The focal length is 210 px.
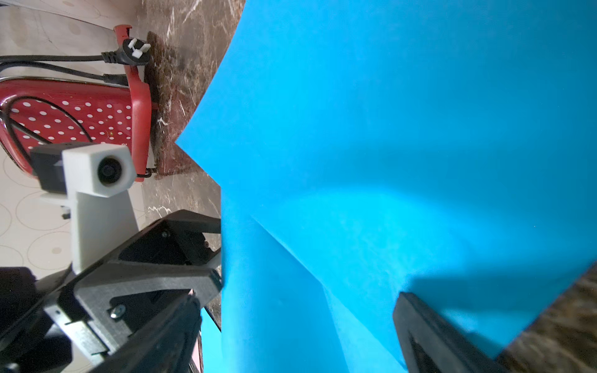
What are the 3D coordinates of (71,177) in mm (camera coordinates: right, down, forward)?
(-125, -4, 115)

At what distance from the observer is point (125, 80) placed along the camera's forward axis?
13.58 inches

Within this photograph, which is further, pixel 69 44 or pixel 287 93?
pixel 69 44

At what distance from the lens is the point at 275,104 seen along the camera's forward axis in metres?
0.118

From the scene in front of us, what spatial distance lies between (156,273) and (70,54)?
1.319 ft

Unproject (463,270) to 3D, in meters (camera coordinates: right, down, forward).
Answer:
(0.062, 0.029, 0.078)

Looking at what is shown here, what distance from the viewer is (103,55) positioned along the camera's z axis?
313 mm

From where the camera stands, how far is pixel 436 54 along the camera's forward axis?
2.90 inches

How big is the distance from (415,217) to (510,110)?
0.144ft

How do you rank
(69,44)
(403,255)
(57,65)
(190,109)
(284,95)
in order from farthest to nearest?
(69,44)
(57,65)
(190,109)
(284,95)
(403,255)

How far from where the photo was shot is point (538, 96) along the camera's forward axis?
6.0 centimetres

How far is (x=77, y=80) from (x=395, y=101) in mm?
431

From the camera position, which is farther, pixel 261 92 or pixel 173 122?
pixel 173 122

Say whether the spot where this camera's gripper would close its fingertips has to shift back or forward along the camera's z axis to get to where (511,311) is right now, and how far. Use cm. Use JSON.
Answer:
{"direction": "back", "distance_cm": 2.5}

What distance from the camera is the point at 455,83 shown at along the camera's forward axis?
72mm

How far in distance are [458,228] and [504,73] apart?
0.161 feet

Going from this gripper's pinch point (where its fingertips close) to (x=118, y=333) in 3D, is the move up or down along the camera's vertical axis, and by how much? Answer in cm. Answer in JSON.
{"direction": "down", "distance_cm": 2.2}

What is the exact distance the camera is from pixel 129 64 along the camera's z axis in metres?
0.328

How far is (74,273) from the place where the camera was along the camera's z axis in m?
0.120

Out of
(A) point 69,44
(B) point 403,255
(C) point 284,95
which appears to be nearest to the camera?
(B) point 403,255

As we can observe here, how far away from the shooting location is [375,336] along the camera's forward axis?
0.106m

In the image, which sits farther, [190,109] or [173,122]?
[173,122]

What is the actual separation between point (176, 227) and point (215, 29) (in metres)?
0.169

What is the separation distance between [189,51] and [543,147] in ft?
0.993

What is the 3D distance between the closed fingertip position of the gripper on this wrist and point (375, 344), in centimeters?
4.9

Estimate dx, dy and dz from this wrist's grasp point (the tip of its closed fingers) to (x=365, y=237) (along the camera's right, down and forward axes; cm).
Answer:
(3.3, -2.7, 0.8)

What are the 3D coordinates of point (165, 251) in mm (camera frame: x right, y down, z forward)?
(-101, 48, 161)
